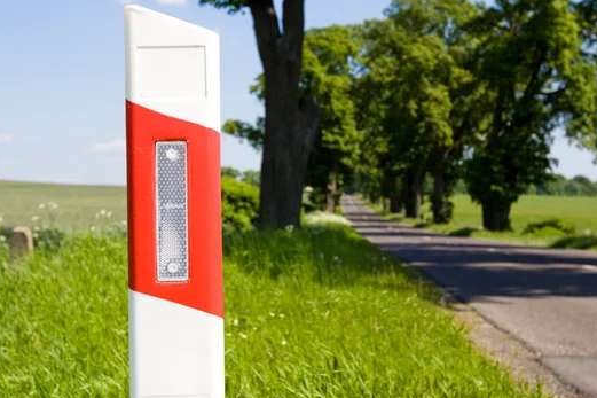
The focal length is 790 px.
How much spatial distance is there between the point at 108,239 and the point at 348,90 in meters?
44.4

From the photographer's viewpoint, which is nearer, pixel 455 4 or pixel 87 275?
pixel 87 275

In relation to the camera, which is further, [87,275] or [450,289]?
[450,289]

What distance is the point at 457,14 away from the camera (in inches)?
1914

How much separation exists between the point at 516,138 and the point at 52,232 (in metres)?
28.7

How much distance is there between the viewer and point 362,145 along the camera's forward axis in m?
56.2

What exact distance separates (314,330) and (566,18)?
30.4 metres

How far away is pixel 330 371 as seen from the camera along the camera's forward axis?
413 cm

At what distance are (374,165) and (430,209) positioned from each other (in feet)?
40.1

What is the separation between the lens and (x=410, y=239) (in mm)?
29463

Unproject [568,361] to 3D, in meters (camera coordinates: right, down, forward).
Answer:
(2.24, 1.35, 6.54)

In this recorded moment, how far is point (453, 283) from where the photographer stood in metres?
12.4

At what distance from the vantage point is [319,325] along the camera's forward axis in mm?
6079

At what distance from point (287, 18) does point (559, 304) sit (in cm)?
930

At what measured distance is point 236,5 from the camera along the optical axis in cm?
1628

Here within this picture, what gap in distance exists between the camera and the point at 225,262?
984cm

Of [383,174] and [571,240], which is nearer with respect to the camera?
[571,240]

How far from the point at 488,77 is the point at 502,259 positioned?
19.5m

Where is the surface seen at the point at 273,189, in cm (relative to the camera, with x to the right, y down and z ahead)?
(-55, -20, 1739)

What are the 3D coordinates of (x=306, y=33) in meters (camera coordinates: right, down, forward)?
(0.56, -11.53, 55.17)

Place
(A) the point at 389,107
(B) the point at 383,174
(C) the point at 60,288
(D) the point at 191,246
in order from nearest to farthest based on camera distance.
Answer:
(D) the point at 191,246
(C) the point at 60,288
(A) the point at 389,107
(B) the point at 383,174

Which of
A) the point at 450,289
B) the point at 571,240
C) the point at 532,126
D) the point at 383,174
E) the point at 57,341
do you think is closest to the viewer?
the point at 57,341

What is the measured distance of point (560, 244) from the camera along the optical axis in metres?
24.9
